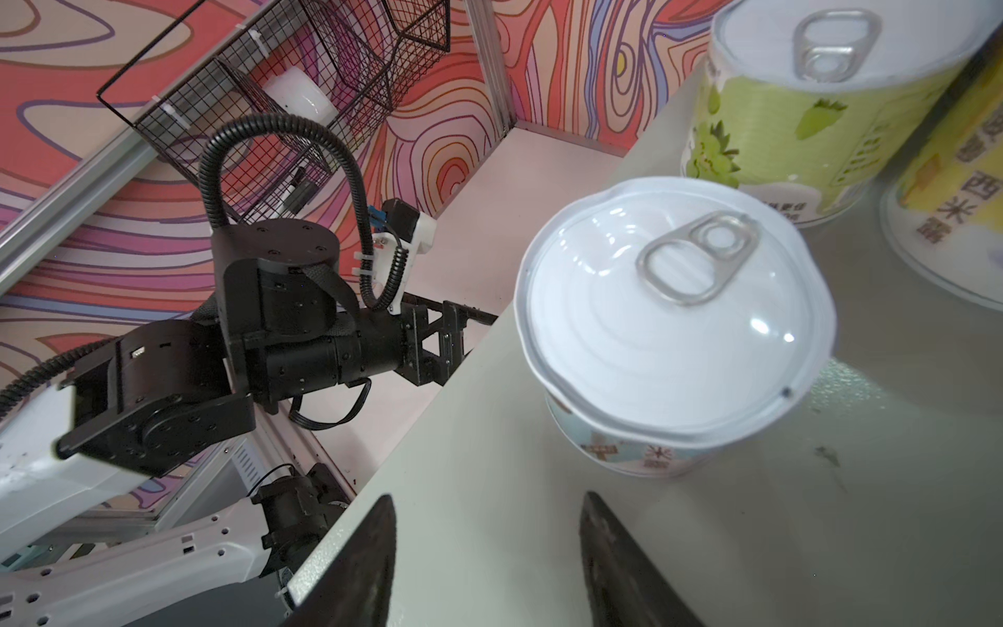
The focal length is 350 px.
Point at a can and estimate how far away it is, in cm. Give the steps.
Pixel: (674, 305)
Edges: (540, 382), (806, 246)
Apparent size = sqrt((806 - 540)**2 + (382 - 246)**2) = 299 px
Physical size ~ 7.5 cm
Distance = focal length * physical size / apparent size = 350 * 7.5 / 299 = 8.8 cm
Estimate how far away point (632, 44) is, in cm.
54.5
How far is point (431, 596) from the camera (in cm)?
13.4
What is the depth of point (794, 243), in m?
0.091
